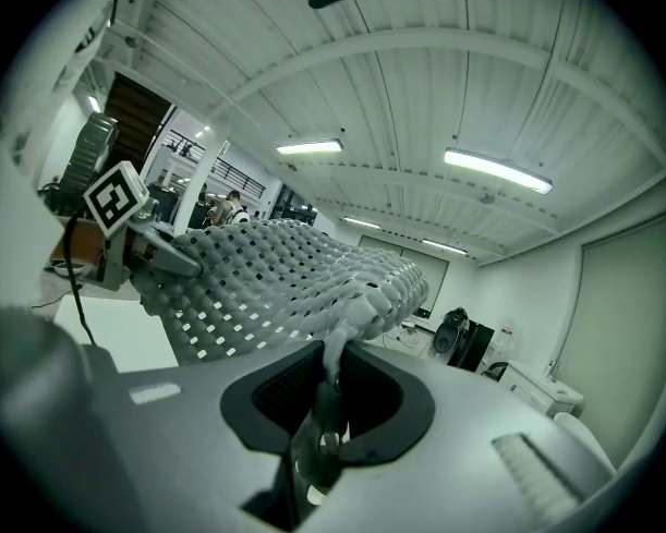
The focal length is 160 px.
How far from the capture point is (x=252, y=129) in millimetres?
2157

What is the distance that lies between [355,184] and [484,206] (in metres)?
2.43

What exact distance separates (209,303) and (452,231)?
4.42 meters

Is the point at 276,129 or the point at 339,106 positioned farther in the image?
the point at 276,129

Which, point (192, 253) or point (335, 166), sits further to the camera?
point (335, 166)

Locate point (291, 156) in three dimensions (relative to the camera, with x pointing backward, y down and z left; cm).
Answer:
(-282.3, -218.2, 83.1)

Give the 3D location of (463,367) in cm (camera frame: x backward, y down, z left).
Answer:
(-203.4, 169.7, -213.6)

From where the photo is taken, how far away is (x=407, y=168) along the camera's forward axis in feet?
6.83

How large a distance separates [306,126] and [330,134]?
0.37 metres

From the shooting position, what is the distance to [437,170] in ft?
5.99

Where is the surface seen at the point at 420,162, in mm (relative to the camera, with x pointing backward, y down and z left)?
(-1846, -1410, -1195)

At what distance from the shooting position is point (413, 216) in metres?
3.61

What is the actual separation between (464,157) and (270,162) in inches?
142.70

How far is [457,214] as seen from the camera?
262.0 centimetres

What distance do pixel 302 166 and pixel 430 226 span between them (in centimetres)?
327.7

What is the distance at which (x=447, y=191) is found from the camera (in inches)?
74.07

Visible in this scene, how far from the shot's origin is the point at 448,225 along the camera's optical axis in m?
3.21

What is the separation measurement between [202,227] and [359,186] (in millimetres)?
3277

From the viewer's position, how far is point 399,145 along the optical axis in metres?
1.70

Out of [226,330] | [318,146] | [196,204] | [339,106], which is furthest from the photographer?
[196,204]

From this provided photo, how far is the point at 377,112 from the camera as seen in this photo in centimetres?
133.0

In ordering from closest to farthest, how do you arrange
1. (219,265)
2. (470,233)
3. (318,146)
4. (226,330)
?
(226,330) → (219,265) → (318,146) → (470,233)

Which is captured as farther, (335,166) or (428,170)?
(335,166)
